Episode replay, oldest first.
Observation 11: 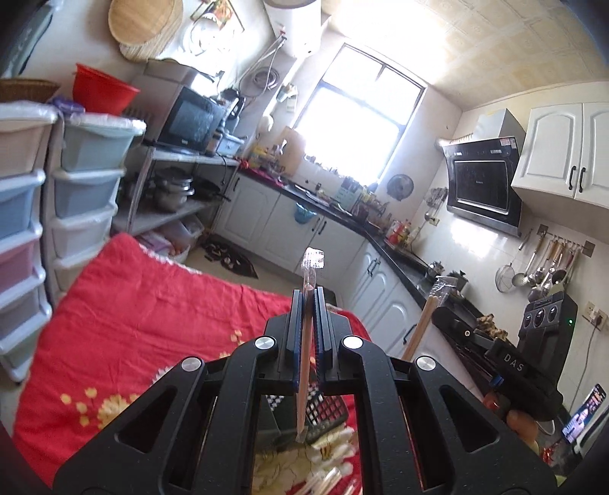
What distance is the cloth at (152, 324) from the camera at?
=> The camera is 1.2 ft from the cloth at (152, 324).
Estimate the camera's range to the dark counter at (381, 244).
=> Close to 5.5 ft.
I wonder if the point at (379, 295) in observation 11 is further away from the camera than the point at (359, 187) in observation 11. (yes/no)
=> No
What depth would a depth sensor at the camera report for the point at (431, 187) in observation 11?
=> The point at (431, 187) in observation 11 sits about 7.6 ft away.
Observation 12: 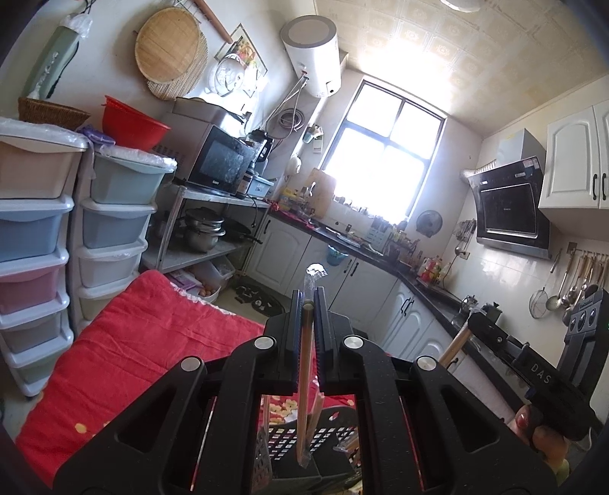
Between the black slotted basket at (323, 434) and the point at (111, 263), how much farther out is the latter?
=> Something like 1.2 ft.
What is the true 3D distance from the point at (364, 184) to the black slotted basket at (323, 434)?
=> The distance is about 8.1 ft.
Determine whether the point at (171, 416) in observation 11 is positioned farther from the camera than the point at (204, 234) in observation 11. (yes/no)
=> No
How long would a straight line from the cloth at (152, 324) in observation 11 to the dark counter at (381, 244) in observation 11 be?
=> I get 5.2 ft.
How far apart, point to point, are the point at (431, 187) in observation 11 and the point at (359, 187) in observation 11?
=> Around 2.8 ft.
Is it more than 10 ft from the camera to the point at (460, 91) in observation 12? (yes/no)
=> No
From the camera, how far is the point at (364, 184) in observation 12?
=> Approximately 8.1 ft.
